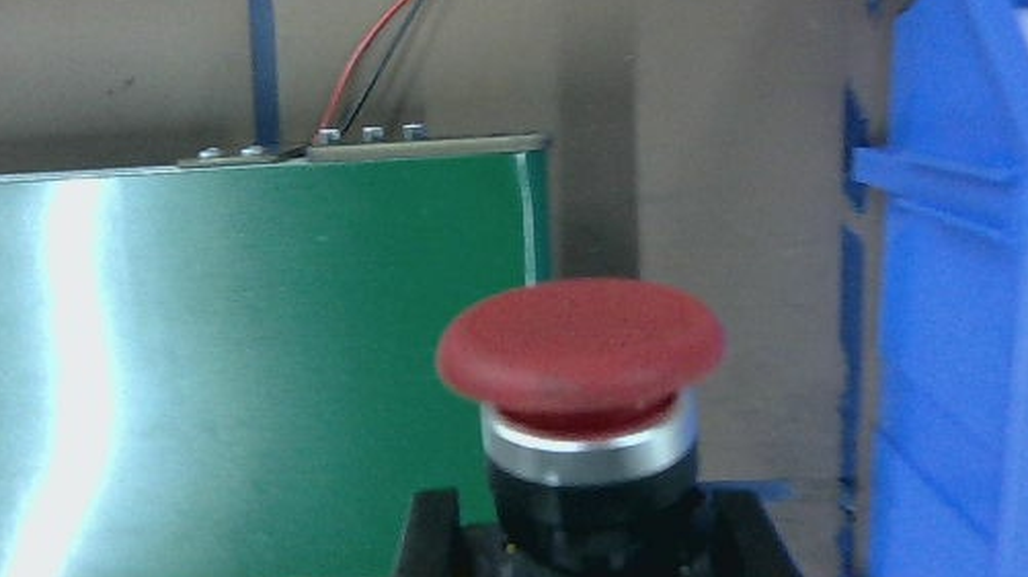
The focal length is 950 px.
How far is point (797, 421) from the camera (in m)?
0.402
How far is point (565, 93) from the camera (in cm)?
38.3
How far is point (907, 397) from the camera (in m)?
0.361
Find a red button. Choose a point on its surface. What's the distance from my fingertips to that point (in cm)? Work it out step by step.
Where the fingertips would meet: at (583, 547), depth: about 16.0 cm
Red button: at (575, 356), depth: about 13.1 cm
Ahead = object depth - fingertip depth = 13.1 - 16.0 = -2.9 cm
Right of the fingertips: about -0.3 cm
Down from the fingertips: about -3.7 cm
Total distance = sqrt(ahead^2 + right^2 + down^2) = sqrt((-2.9)^2 + (-0.3)^2 + (-3.7)^2) = 4.7 cm
